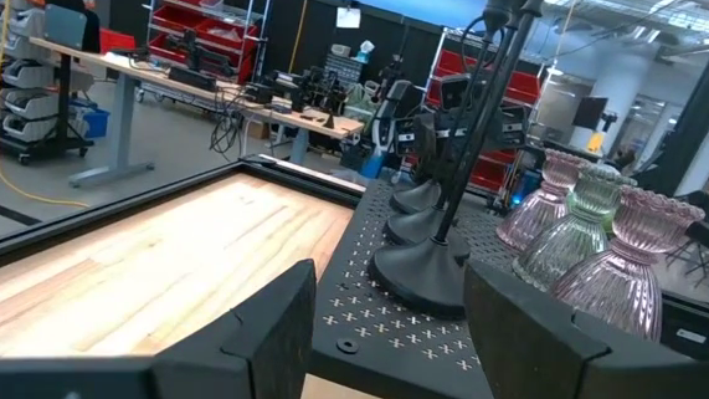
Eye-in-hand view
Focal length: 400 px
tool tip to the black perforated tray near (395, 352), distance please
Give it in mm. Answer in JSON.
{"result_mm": 76}
